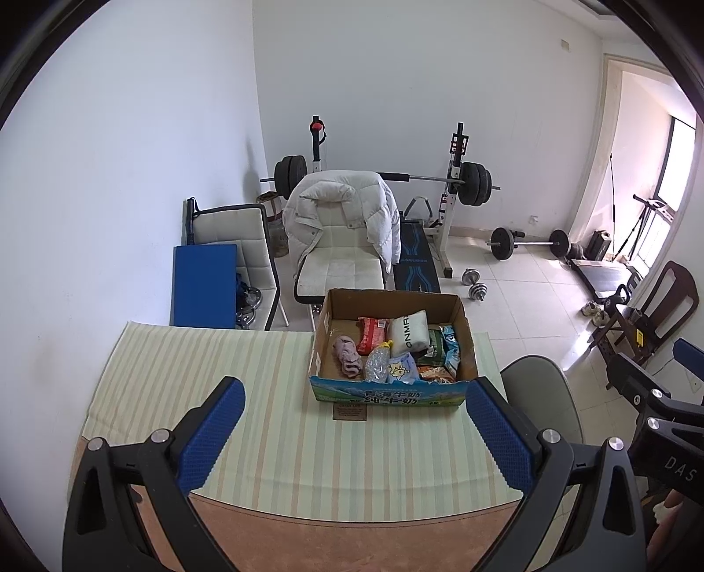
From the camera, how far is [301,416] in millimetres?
546

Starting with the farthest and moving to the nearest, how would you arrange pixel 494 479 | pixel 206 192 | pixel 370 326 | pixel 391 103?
pixel 391 103, pixel 206 192, pixel 370 326, pixel 494 479

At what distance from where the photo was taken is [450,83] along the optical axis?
1.397 metres

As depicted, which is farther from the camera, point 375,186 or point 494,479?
point 375,186

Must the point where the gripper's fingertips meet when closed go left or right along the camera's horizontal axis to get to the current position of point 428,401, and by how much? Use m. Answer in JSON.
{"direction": "right", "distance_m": 0.162}

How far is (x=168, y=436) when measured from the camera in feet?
0.216

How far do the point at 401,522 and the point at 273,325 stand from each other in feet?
4.542

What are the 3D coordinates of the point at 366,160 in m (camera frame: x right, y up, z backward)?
(0.104, 1.078, -1.909)

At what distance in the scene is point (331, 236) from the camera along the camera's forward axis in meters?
1.455

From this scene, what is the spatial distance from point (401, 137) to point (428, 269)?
1026 millimetres

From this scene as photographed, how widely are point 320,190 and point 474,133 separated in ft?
4.539

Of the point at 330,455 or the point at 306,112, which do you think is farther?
the point at 306,112

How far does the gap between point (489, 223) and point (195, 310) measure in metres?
2.421

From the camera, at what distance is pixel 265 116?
164.8 centimetres

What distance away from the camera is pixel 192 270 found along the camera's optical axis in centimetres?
102.4

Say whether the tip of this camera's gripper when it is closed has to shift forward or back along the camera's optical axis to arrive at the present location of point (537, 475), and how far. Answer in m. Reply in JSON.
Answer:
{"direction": "back", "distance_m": 0.076}

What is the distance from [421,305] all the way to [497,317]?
1.287 m

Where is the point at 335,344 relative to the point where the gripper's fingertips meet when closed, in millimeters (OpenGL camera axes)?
(-41, -73, -507)

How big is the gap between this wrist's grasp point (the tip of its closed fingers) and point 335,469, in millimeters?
453

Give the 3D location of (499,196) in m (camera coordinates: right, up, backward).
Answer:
(1.290, 0.910, -2.015)

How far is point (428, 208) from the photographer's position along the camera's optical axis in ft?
6.731

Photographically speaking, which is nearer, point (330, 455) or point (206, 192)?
point (330, 455)

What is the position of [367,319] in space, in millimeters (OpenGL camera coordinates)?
(36, -51, -683)

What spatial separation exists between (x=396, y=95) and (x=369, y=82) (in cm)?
21.4

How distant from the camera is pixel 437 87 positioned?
1434 mm

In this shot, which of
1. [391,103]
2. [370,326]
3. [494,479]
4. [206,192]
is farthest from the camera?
[391,103]

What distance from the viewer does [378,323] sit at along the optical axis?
2.212 feet
